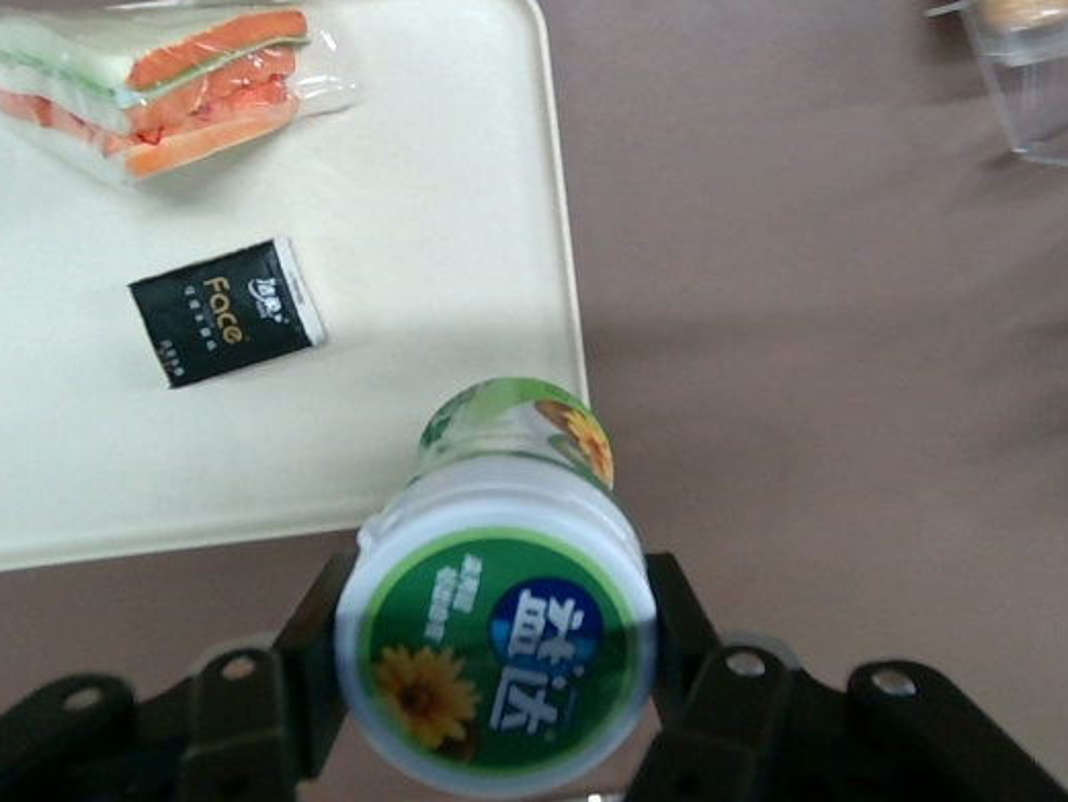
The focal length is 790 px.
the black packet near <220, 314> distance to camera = 36.7 centimetres
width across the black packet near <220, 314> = 5.2 centimetres
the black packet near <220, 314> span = 7.4 centimetres
